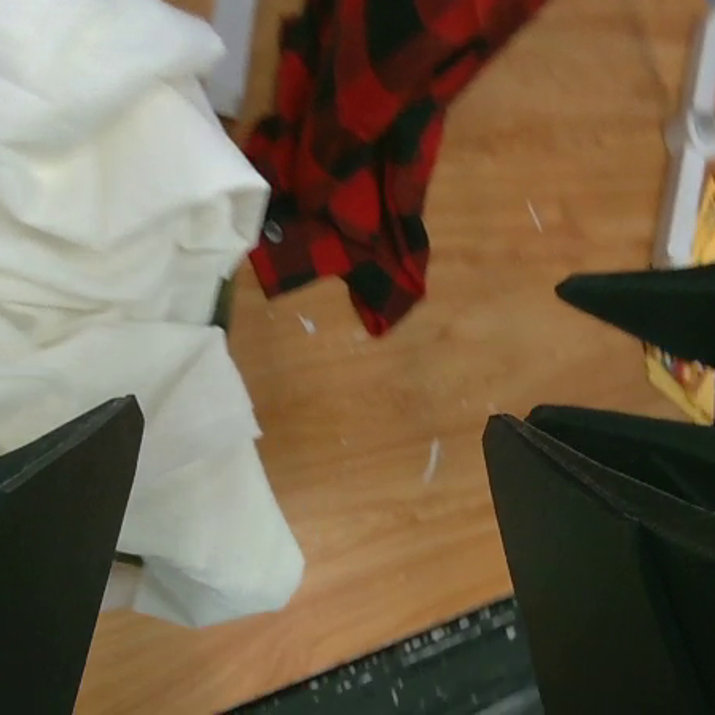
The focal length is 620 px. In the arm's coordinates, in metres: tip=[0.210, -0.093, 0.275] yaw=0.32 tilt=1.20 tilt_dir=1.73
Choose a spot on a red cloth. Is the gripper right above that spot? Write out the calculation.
Red cloth: at (386, 42)
Spot straight below the gripper: (210, 457)
Error right in the picture ~ 0.064 m
Error up in the picture ~ 0.198 m
Picture right, in the arm's axes = (cos(yaw), sin(yaw)) = (cos(0.32), sin(0.32)) = (0.949, 0.315)
Picture up, in the arm's axes = (-sin(yaw), cos(yaw)) = (-0.315, 0.949)
Move = error right * picture right + error up * picture up = 0.064 * (0.949, 0.315) + 0.198 * (-0.315, 0.949) = (-0.002, 0.208) m
New position = tip + move = (0.210, -0.093) + (-0.002, 0.208) = (0.208, 0.115) m
Distance to move = sqrt((-0.002)**2 + 0.208**2) = 0.208 m
Lined up (within 0.02 m)? 0.208 >= 0.02, so no
